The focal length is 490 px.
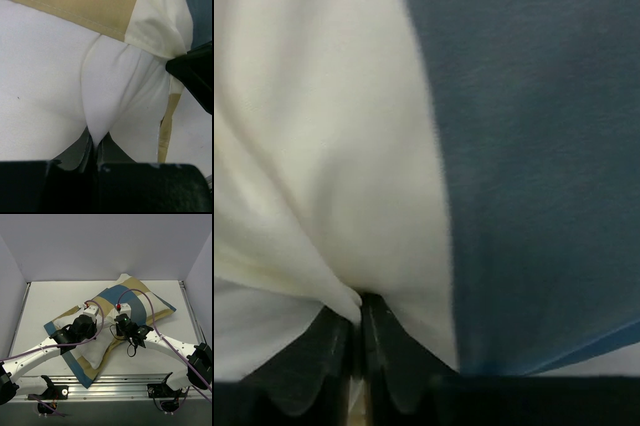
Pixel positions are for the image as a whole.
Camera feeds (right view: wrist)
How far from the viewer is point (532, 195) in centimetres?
15.8

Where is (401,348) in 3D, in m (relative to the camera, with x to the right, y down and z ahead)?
(-0.005, 0.027, 0.093)

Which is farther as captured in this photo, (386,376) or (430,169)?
(430,169)

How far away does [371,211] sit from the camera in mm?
147

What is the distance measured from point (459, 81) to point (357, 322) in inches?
3.03

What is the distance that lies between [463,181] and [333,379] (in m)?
0.08

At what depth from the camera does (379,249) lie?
0.486ft

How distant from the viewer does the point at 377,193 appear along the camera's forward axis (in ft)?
0.48

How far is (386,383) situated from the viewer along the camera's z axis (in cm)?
7.6

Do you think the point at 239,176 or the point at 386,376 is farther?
the point at 239,176

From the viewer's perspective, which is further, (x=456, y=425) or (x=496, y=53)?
(x=496, y=53)

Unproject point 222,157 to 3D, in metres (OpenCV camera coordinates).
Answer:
(-0.060, -0.016, 0.135)

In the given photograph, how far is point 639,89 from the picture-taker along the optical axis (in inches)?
6.31

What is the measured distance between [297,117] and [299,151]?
0.01 meters

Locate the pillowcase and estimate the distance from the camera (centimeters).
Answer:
[584, 125], 15.9 centimeters

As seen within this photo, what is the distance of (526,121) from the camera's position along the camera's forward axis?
15.4 centimetres

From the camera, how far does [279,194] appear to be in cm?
13.7
